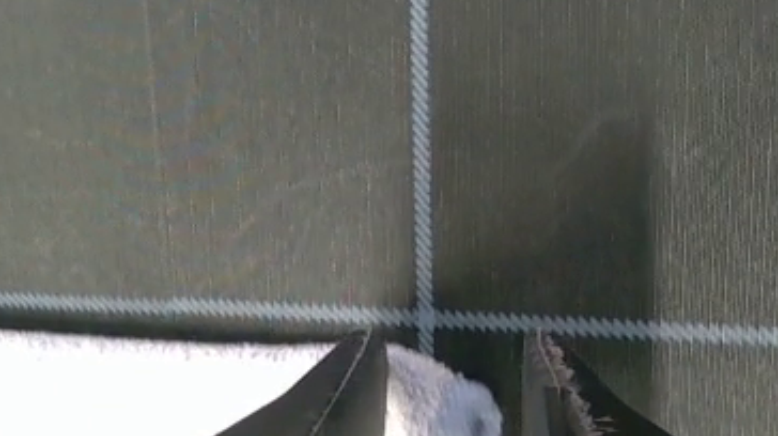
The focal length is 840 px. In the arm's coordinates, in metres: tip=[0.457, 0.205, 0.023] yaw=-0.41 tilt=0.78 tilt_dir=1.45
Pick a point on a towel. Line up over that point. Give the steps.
Towel: at (90, 413)
Going straight down, the gripper lands at: (461, 349)
Error right in the image ≈ -0.079 m
Error up in the image ≈ -0.019 m
Image right, in the arm's axes = (cos(yaw), sin(yaw)) = (cos(-0.41), sin(-0.41)) = (0.917, -0.399)
Image up, in the arm's axes = (-sin(yaw), cos(yaw)) = (0.399, 0.917)
Move = error right × image right + error up × image up = -0.079 × (0.917, -0.399) + (-0.019) × (0.399, 0.917) = (-0.080, 0.014) m
Target = tip + move = (0.457, 0.205) + (-0.080, 0.014) = (0.377, 0.219) m
Length of the move = √((-0.080)² + 0.014²) = 0.081 m
Lined up already (within 0.02 m)? 0.081 ≥ 0.02, so no
